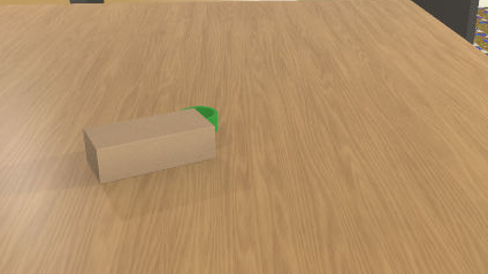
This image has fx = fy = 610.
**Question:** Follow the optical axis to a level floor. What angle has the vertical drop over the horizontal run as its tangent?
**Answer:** 24 degrees

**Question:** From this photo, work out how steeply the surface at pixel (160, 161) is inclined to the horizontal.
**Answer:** 90 degrees

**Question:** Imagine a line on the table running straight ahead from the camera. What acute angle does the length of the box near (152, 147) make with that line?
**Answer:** 64 degrees

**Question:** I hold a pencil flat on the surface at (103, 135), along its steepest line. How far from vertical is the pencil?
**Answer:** 90 degrees

